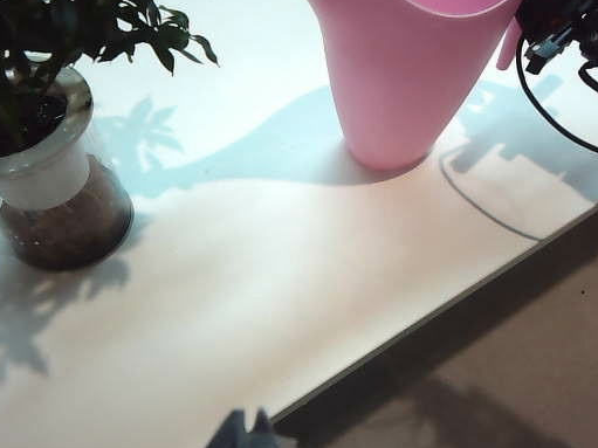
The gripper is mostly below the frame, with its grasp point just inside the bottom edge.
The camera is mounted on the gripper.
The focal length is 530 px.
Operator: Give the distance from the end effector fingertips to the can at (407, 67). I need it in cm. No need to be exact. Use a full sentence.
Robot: Measured from the fingertips, the can at (407, 67) is 33 centimetres away.
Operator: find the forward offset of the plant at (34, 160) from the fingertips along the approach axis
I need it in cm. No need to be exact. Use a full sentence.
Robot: The forward distance from the fingertips along the gripper's axis to the plant at (34, 160) is 25 centimetres.
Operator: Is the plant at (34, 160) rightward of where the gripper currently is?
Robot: No.
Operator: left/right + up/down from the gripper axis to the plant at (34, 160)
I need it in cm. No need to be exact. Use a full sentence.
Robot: The sideways and vertical offset from the gripper's axis to the plant at (34, 160) is 16 centimetres left and 5 centimetres down.
